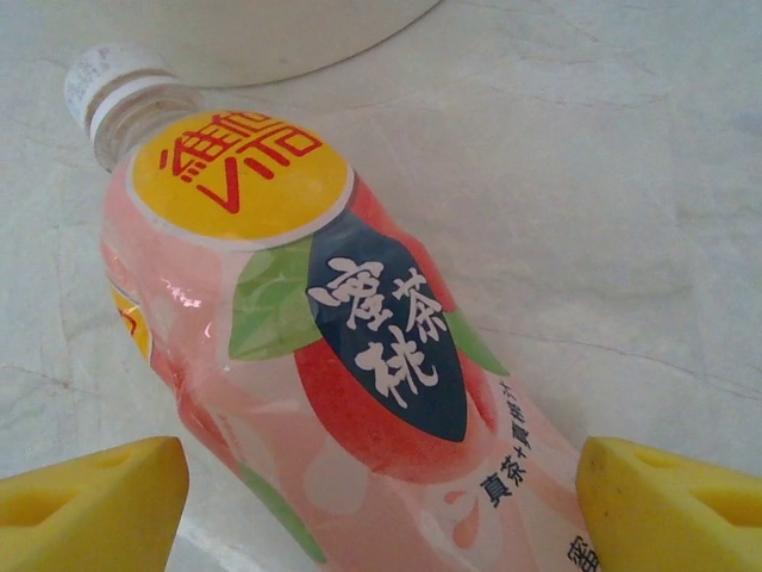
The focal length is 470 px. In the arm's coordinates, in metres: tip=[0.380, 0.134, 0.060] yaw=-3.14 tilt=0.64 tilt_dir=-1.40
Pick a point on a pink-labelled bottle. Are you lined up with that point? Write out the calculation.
Pink-labelled bottle: pixel (311, 342)
Spot straight below the gripper: (382, 464)
Gap right in the image: about -0.011 m
Gap up in the image: about 0.023 m
Image right, in the arm's axes = (cos(yaw), sin(yaw)) = (cos(-3.14), sin(-3.14)) = (-1.000, -0.002)
Image up, in the arm's axes = (-sin(yaw), cos(yaw)) = (0.002, -1.000)
Move = gap right * image right + gap up * image up = -0.011 * (-1.000, -0.002) + 0.023 * (0.002, -1.000) = (0.011, -0.023) m
Target = tip + move = (0.380, 0.134) + (0.011, -0.023) = (0.391, 0.111) m
Distance to move = sqrt(0.011^2 + (-0.023)^2) = 0.025 m
Lined up (within 0.02 m)? 0.025 >= 0.02, so no
